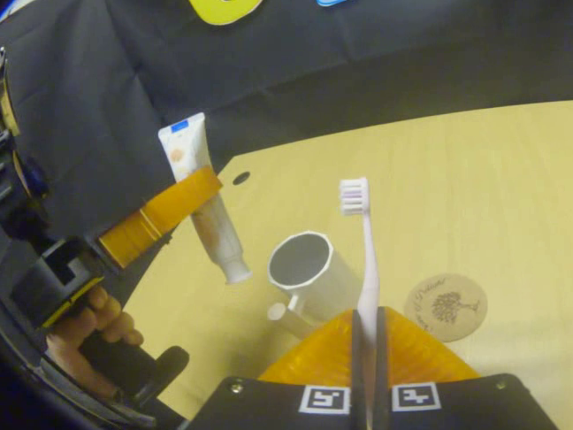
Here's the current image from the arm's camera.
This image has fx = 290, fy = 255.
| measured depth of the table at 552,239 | 23 cm |
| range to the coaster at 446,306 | 26 cm |
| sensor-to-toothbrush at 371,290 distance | 15 cm |
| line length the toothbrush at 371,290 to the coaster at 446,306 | 18 cm |
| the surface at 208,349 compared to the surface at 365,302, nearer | the surface at 365,302 |
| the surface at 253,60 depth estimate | 72 cm |
